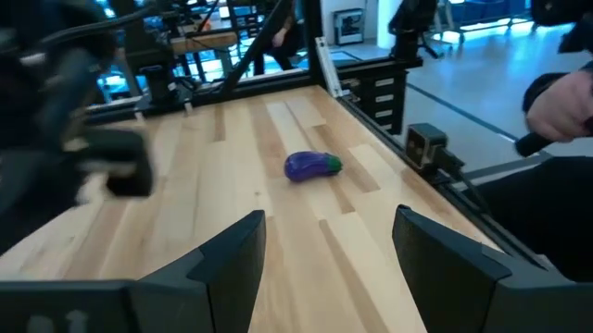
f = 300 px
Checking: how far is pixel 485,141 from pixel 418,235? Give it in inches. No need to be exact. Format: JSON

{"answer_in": 97}

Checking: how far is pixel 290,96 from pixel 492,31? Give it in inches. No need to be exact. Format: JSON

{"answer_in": 239}

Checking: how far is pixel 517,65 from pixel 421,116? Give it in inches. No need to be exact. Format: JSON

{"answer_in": 77}

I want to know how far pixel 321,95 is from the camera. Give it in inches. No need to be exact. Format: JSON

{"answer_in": 27}

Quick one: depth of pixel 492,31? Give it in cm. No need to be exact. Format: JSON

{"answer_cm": 520}

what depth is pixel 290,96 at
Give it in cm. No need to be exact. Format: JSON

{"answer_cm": 70}

